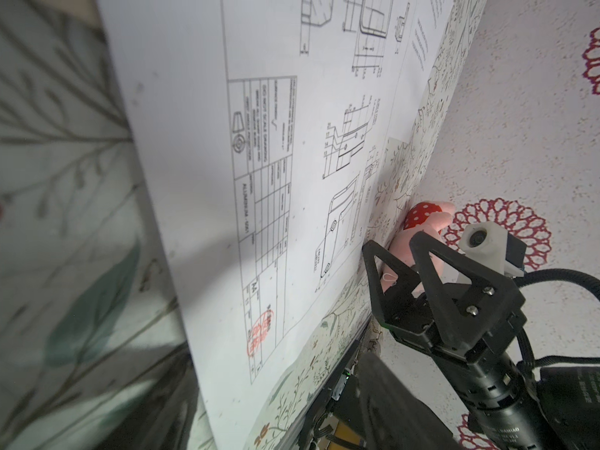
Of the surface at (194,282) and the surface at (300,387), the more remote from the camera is the surface at (300,387).
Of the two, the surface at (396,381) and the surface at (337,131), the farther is the surface at (337,131).
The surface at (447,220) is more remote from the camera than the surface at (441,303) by 25.3 centimeters.
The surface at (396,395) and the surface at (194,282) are 6.6 centimeters apart.
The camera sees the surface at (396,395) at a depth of 6.8 centimeters.
